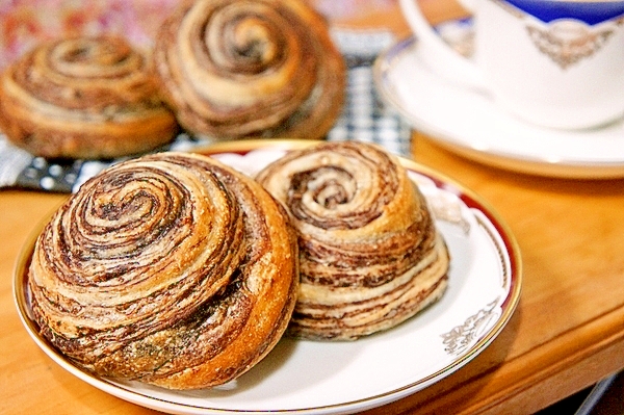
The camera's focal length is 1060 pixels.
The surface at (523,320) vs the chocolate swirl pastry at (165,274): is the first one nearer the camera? no
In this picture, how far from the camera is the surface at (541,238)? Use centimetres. 47 cm
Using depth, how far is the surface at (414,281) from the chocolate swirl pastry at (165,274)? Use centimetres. 10 cm
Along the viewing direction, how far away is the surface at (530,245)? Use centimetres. 46 cm
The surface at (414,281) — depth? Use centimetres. 40 cm
